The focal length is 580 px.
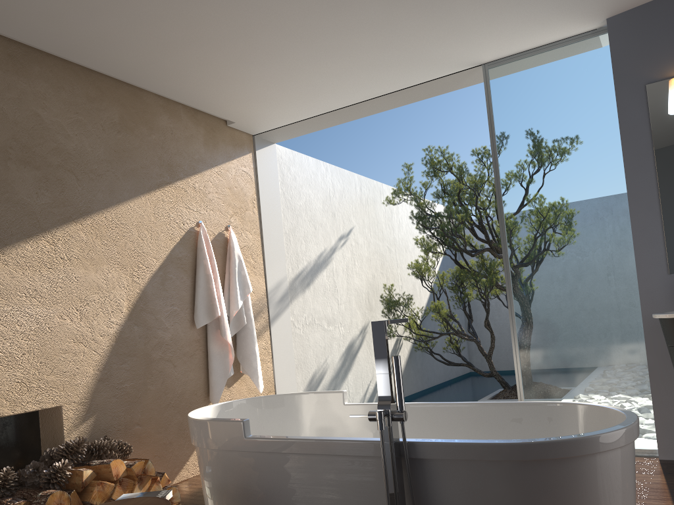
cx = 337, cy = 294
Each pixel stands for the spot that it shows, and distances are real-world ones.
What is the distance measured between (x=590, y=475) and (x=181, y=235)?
3.63 meters

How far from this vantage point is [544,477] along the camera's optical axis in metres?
1.95

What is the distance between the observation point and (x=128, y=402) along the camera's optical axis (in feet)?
13.4

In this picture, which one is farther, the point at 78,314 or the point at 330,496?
the point at 78,314

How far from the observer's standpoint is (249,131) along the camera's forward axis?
5566 millimetres

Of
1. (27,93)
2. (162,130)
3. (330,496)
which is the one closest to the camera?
(330,496)

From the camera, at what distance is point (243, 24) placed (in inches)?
142

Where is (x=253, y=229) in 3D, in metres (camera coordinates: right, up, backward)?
(-0.80, 0.62, -5.53)

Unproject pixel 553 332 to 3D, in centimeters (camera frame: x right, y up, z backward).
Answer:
(160, -28, -429)

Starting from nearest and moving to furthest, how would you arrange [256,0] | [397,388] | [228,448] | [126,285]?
1. [397,388]
2. [228,448]
3. [256,0]
4. [126,285]

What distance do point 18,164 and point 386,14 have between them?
8.08 feet

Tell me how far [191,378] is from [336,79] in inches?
103

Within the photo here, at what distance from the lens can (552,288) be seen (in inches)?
169

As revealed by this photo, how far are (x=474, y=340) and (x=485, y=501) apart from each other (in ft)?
18.5

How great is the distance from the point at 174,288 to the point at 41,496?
1.86m

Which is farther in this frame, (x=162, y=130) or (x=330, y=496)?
(x=162, y=130)

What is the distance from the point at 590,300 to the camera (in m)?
4.16

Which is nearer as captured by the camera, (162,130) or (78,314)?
(78,314)

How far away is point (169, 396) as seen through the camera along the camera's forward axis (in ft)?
14.5

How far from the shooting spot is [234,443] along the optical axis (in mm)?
2544

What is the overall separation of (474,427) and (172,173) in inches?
125

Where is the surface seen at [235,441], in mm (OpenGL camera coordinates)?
(-444, -642, -2541)

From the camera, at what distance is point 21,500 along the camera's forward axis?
3.11m
